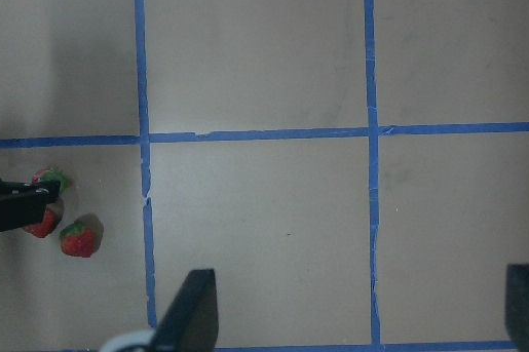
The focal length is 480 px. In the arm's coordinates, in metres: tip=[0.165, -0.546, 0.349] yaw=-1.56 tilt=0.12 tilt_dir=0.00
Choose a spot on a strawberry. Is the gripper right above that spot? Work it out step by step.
Strawberry: pixel (77, 236)
Spot straight below the gripper: (337, 167)
Gap right in the picture ≈ -0.267 m
Gap up in the picture ≈ -0.062 m
Picture right, in the arm's axes = (cos(yaw), sin(yaw)) = (cos(-1.56), sin(-1.56)) = (0.011, -1.000)
Picture up, in the arm's axes = (-sin(yaw), cos(yaw)) = (1.000, 0.011)
Move = gap right × picture right + gap up × picture up = -0.267 × (0.011, -1.000) + (-0.062) × (1.000, 0.011) = (-0.065, 0.266) m
New position = tip + move = (0.165, -0.546) + (-0.065, 0.266) = (0.100, -0.280) m
Distance to move = √((-0.065)² + 0.266²) = 0.274 m
Lined up (within 0.02 m)? 0.274 ≥ 0.02, so no
